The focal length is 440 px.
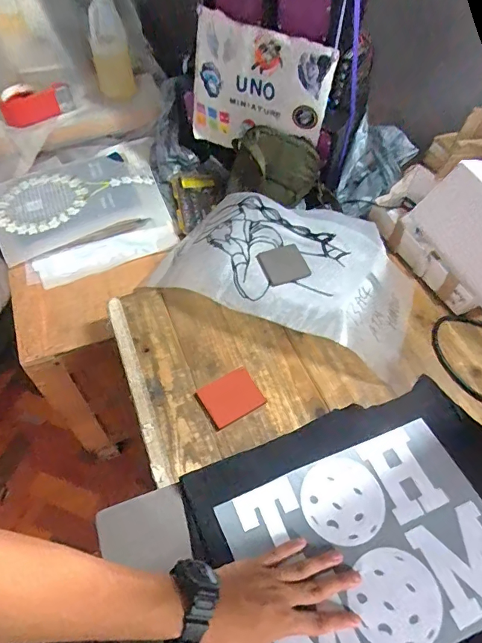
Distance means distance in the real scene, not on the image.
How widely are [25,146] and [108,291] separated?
0.458m

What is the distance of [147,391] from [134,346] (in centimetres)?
9.7

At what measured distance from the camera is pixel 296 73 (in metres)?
0.828

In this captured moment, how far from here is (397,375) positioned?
0.747 metres

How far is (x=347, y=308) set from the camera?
75.9 centimetres

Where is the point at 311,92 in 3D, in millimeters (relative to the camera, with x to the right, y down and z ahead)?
(134, -432, 839)

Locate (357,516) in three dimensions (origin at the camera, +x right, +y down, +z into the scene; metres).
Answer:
(0.134, 0.225, 0.499)

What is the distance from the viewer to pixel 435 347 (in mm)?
789

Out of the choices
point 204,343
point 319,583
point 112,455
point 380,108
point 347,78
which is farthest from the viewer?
point 112,455

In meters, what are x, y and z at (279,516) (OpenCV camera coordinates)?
(0.044, 0.223, 0.493)

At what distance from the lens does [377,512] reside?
0.502 meters

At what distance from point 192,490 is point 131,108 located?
3.297ft

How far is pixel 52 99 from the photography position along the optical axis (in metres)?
1.097

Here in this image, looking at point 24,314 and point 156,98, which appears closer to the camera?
point 24,314

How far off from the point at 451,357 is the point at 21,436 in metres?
1.263

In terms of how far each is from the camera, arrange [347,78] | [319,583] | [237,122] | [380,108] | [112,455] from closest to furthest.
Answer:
[319,583] → [347,78] → [237,122] → [380,108] → [112,455]

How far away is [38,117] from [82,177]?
0.254m

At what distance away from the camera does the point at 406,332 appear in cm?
78.8

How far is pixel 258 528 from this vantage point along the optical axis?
484 millimetres

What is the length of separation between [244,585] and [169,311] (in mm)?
512

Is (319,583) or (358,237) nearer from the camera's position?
(319,583)

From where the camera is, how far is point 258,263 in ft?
2.667

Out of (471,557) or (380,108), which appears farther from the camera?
(380,108)
